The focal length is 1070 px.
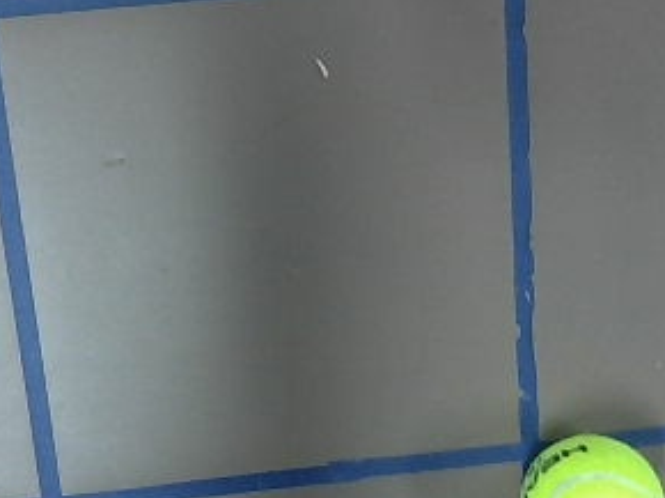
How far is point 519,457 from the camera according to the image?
1.779 ft

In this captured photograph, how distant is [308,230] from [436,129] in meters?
0.076

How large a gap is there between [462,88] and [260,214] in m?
0.110

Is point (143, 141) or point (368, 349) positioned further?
point (368, 349)

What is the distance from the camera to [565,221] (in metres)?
0.521

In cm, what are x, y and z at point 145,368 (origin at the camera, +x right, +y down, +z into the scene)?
(-9.0, 5.7, 51.2)

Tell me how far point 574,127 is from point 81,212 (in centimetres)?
23.4

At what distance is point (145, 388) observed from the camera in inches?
20.23

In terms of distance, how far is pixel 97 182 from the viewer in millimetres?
491

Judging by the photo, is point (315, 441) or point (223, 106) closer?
point (223, 106)

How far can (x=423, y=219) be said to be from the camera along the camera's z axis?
1.682 ft

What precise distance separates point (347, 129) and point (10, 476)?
23.3 cm

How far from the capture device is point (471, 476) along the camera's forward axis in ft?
1.778

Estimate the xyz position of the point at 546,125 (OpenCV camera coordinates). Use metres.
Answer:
(0.101, -0.058, 0.510)

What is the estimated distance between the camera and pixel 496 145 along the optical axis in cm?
50.9

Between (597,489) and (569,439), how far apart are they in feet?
0.119

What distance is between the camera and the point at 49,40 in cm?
47.6

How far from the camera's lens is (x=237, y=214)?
502 mm

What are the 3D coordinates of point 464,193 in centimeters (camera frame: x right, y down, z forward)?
(6.2, -2.6, 51.2)

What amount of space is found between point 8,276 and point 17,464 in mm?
94
